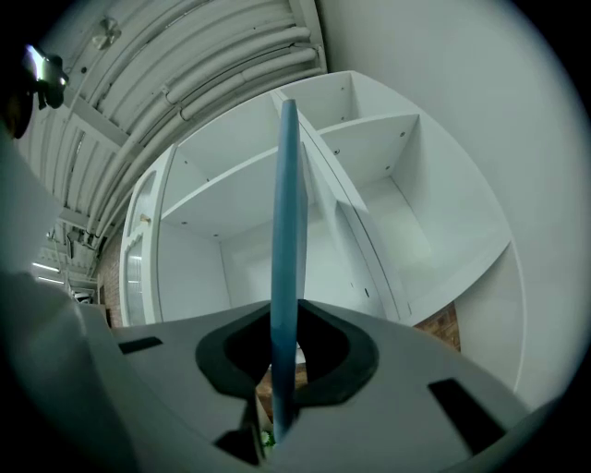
depth of the spot at pixel (211,253)
Report lengths in cm.
43.8
Which is closer to the camera if you compare the spot at pixel (187,132) and the spot at pixel (336,227)?
spot at pixel (336,227)
Length of the straight line joining the spot at pixel (187,132) and the spot at pixel (188,151) in cm?
73.6
How far is the spot at pixel (372,242) from the spot at pixel (269,229) in cm?
36.0
Tell me which of the spot at pixel (372,242) and the spot at pixel (269,229) is more distant from the lens.
spot at pixel (269,229)
